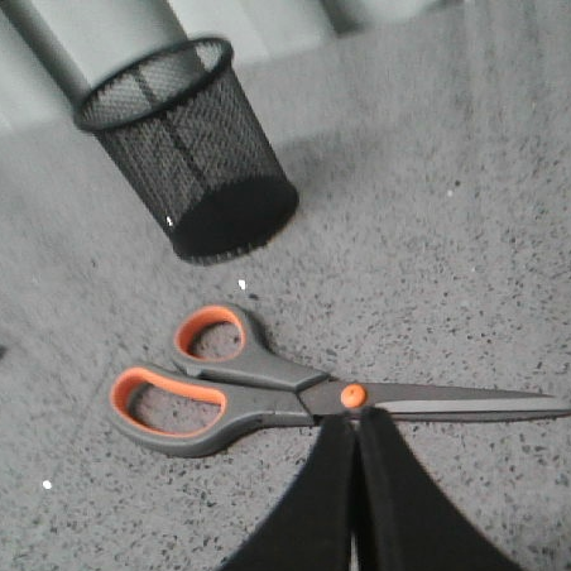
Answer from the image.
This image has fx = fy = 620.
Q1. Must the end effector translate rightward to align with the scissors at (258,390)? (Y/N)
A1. N

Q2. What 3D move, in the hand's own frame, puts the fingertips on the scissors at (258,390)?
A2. left: 4.1 cm, down: 5.9 cm, forward: 12.8 cm

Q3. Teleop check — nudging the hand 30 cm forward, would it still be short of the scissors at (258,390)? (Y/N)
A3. N

